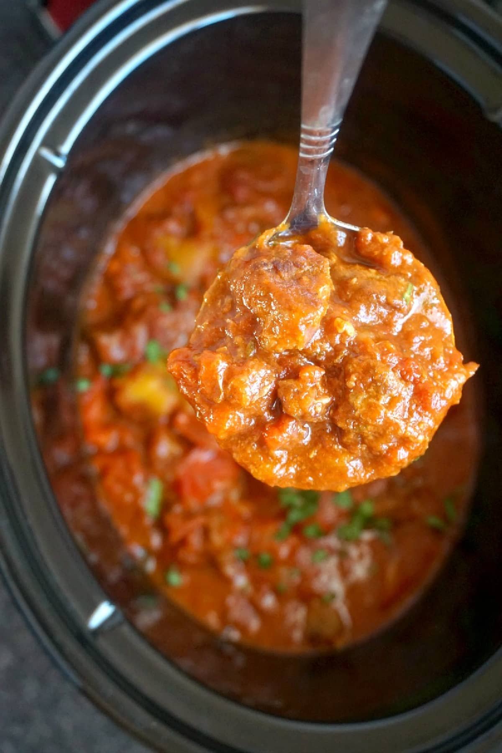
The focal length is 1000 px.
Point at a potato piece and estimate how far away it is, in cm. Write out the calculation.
Location: (147, 391)
Edges: (114, 395), (177, 389)
Apparent size = √((177 − 114)² + (395 − 389)²) = 63 px
True size ≈ 3.0 cm
Distance = focal length × true size ÷ apparent size = 1000 × 3.0 ÷ 63 = 47.6 cm
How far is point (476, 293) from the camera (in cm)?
48.4
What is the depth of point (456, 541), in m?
0.493
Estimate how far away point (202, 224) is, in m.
0.490
